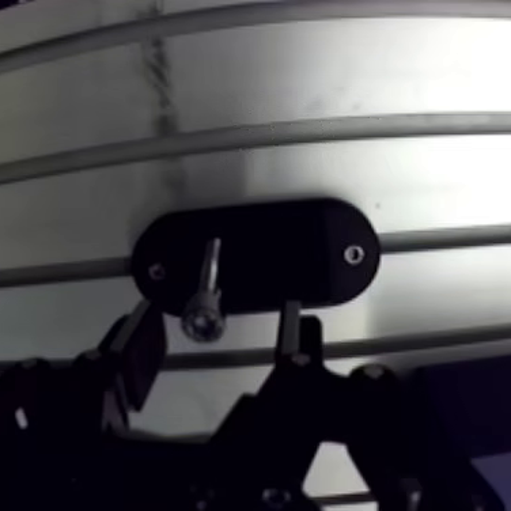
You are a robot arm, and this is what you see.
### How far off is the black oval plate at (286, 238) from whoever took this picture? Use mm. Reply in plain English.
The distance from the camera to the black oval plate at (286, 238) is 211 mm.

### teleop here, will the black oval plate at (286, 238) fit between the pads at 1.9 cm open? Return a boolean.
false

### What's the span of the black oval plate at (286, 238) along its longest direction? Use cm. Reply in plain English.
The object referred to as the black oval plate at (286, 238) is roughly 10.5 cm long.

